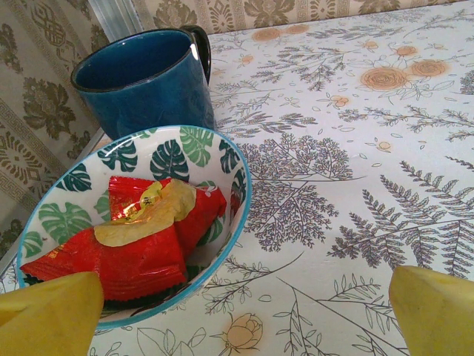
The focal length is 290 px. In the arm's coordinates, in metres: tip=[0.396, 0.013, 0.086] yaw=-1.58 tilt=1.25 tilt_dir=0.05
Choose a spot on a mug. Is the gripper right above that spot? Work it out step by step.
Mug: pixel (144, 81)
Where the gripper would land: (269, 345)
Gap right in the picture ~ -0.055 m
Gap up in the picture ~ 0.118 m
Picture right, in the arm's axes = (cos(yaw), sin(yaw)) = (cos(-1.58), sin(-1.58)) = (-0.009, -1.000)
Picture up, in the arm's axes = (-sin(yaw), cos(yaw)) = (1.000, -0.009)
Move = gap right * picture right + gap up * picture up = -0.055 * (-0.009, -1.000) + 0.118 * (1.000, -0.009) = (0.118, 0.054) m
New position = tip + move = (0.396, 0.013) + (0.118, 0.054) = (0.514, 0.067) m
Length of the move = sqrt(0.118**2 + 0.054**2) = 0.130 m
Lined up (within 0.02 m)? 0.130 >= 0.02, so no
